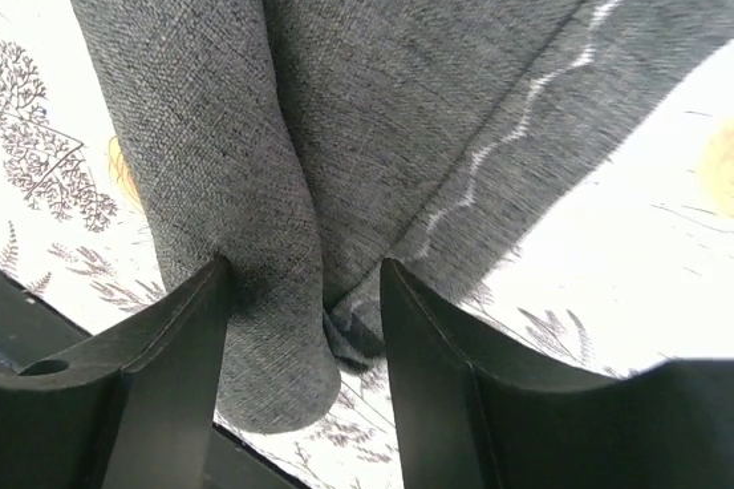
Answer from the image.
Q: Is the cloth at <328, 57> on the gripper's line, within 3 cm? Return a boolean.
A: False
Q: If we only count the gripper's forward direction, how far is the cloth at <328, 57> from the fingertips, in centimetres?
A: 3 cm.
